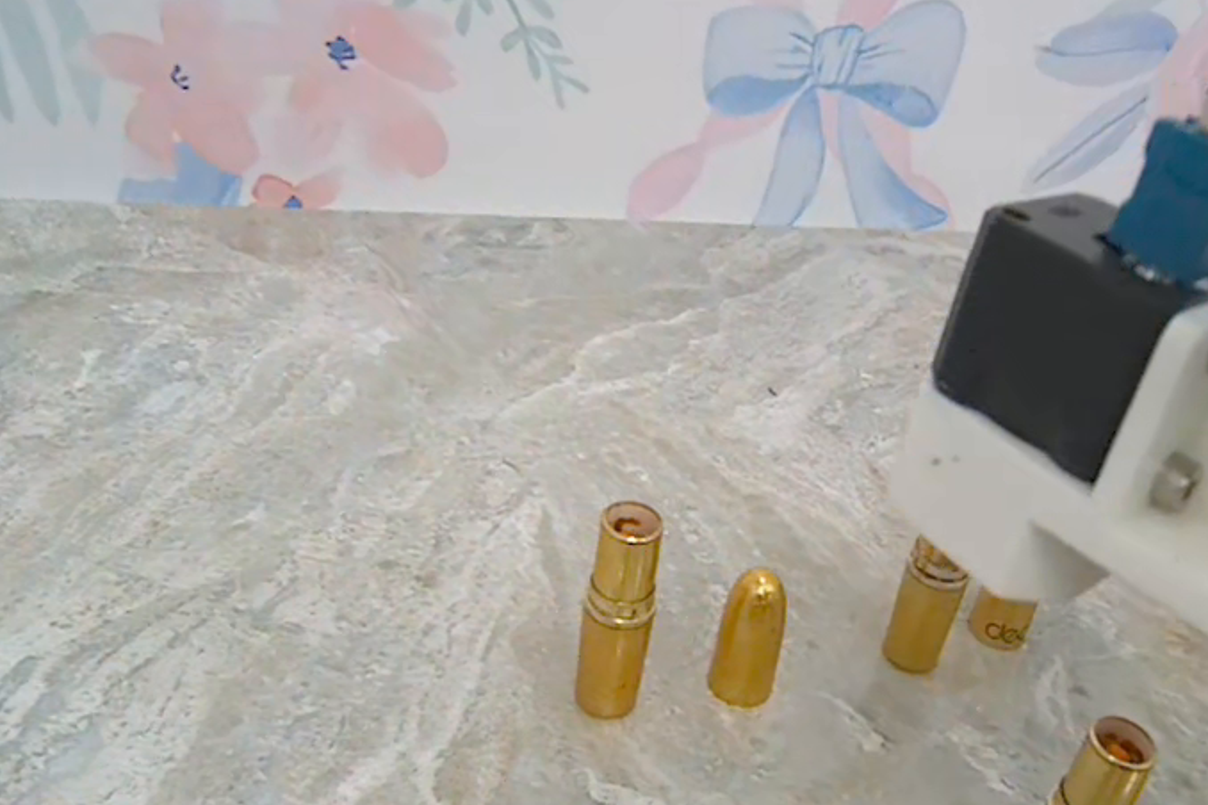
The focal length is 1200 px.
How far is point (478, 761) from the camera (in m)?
0.319
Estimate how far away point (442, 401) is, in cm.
44.5
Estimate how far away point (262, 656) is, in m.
0.333
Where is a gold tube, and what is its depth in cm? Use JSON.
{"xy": [1103, 784], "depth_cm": 28.3}
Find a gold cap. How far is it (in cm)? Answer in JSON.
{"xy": [759, 606], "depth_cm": 33.8}
